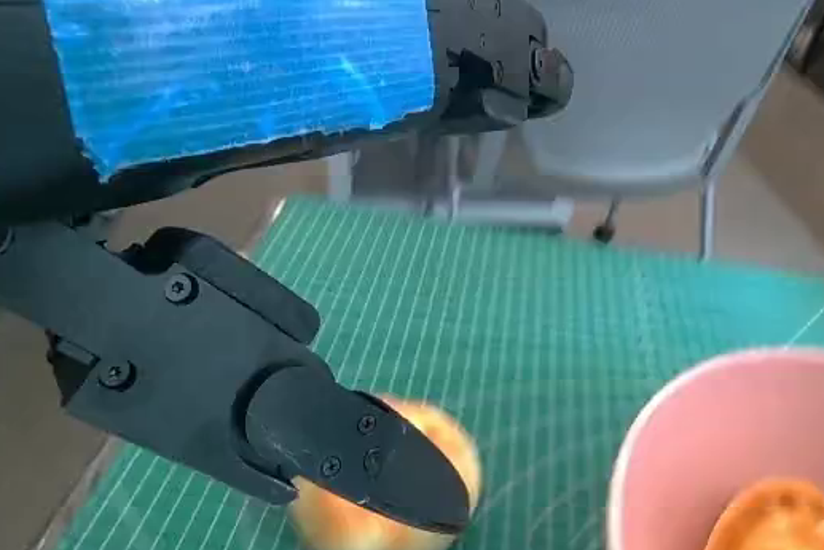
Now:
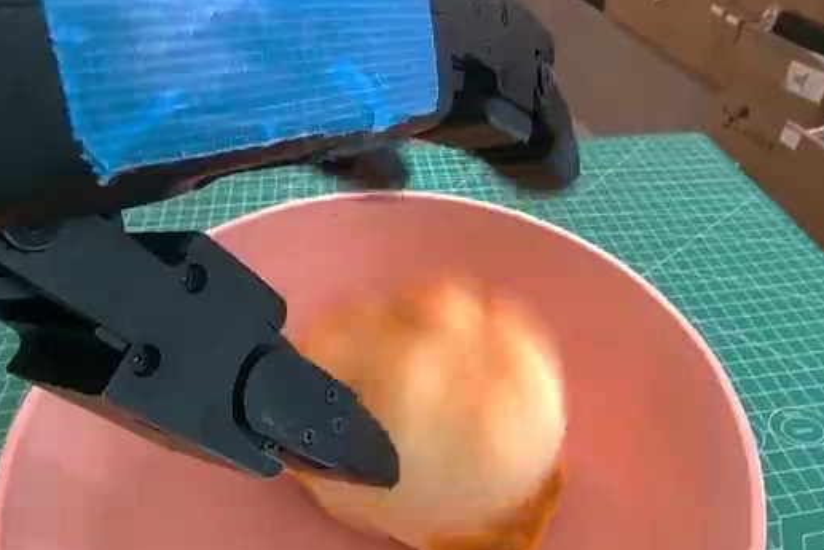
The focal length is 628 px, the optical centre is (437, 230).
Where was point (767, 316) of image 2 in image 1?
out of view
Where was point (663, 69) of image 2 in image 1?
out of view
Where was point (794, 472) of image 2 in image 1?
out of view
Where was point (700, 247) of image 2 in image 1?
out of view
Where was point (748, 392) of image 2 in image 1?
out of view
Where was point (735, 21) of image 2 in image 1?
out of view
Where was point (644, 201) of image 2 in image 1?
out of view
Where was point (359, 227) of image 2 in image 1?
[819, 395]
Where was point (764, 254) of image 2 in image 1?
out of view
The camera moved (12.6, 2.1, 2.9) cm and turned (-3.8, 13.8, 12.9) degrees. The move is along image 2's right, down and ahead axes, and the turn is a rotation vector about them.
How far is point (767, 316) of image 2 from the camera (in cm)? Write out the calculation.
Same point in image 1: out of view, so can't triangulate
Estimated depth ≈ 34.4 cm
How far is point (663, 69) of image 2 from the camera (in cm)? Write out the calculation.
Same point in image 1: out of view, so can't triangulate
Estimated depth ≈ 214.9 cm
